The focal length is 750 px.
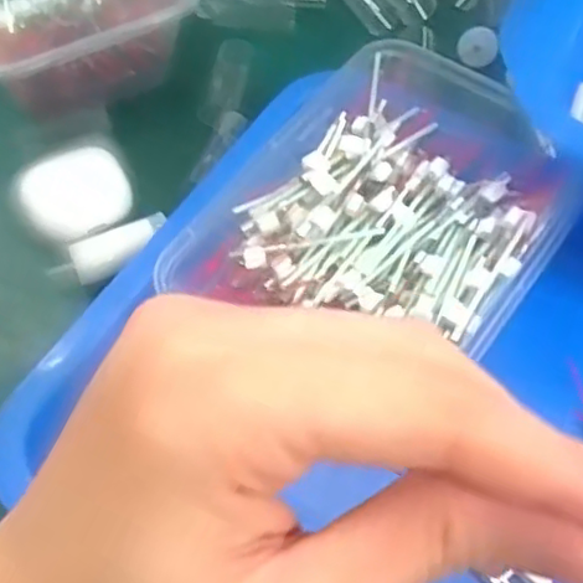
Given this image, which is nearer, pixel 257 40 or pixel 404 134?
pixel 404 134

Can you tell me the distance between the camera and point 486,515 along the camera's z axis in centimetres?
12.9

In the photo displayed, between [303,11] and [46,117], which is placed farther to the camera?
[303,11]

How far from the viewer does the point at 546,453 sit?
12.3cm

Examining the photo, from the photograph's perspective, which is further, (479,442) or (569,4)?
(569,4)

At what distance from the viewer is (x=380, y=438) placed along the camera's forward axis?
11.4 centimetres

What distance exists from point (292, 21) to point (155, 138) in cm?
12.0

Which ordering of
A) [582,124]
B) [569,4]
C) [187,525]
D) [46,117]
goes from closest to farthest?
[187,525] → [582,124] → [569,4] → [46,117]

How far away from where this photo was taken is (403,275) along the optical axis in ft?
0.999

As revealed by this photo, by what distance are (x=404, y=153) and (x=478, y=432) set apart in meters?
0.222

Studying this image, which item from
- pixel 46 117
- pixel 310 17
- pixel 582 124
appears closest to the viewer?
pixel 582 124

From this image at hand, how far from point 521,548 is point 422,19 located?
1.194 ft

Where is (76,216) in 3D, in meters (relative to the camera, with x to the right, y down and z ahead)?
(-0.102, -0.036, 0.346)

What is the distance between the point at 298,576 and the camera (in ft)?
0.403

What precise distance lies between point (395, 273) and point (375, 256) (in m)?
0.011

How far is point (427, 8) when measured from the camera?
43.6cm

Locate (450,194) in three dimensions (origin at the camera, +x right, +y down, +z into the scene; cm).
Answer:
(6.6, -4.1, 31.9)

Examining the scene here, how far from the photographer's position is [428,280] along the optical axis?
0.302 metres

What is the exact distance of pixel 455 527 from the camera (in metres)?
0.129

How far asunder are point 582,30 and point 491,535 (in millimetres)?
267

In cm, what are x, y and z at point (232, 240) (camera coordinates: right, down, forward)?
(-2.4, -2.1, 30.6)

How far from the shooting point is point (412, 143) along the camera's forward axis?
325 mm

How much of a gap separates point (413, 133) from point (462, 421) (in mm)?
228
